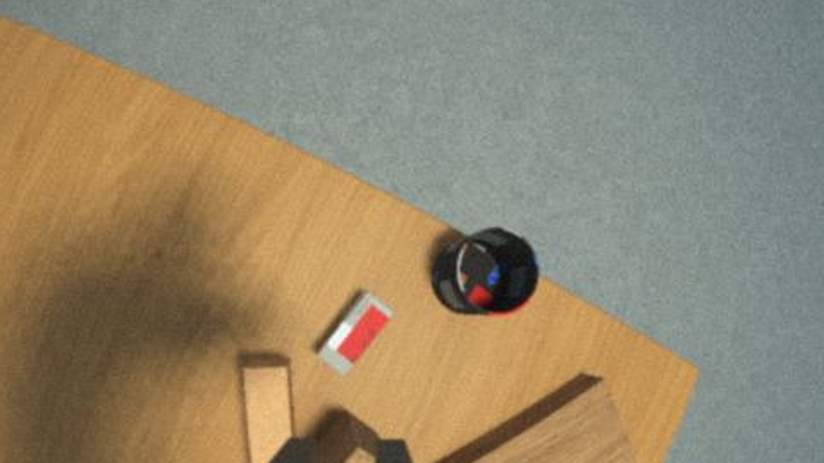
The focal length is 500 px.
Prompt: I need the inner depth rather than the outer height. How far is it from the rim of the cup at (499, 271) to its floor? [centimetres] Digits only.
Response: 7.5

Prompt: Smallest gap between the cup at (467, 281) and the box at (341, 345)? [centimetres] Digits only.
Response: 4.2

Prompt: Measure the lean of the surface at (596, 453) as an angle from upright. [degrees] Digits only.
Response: 90

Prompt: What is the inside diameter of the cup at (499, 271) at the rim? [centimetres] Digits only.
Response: 6.0

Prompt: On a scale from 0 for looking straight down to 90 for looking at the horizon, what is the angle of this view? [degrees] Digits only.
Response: 15

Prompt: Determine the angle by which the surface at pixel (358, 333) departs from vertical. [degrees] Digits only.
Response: 90

